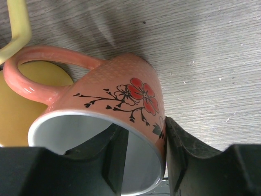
Do I correct left or right to get aligned with the yellow cup at (0,106)?
left
In this picture, how far from the camera is the yellow cup at (0,106)? Answer in centimetres. Leave out the unit.
11.8
